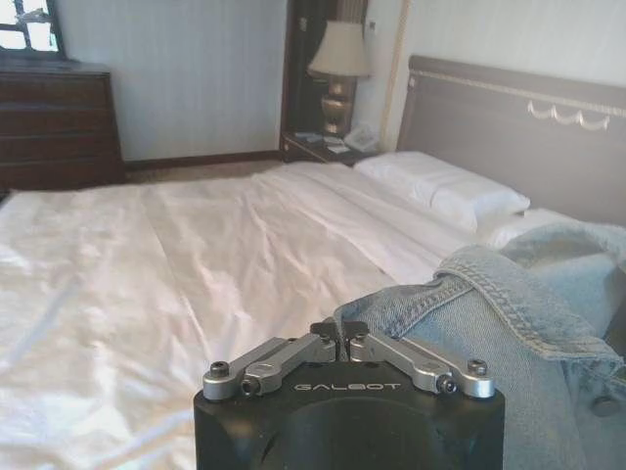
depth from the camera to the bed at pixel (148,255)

About 3.8 feet.

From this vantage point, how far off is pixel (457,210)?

About 5.8 feet.

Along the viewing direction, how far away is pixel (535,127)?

About 5.8 feet.

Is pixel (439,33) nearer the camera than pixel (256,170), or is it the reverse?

Pixel (439,33).

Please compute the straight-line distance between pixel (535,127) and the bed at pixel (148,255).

About 5.7 feet.

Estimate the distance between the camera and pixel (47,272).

About 3.4 feet.

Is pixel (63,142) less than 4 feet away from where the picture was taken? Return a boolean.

False

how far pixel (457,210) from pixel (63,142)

About 8.5 feet.

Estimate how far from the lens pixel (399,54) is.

About 8.0 feet.

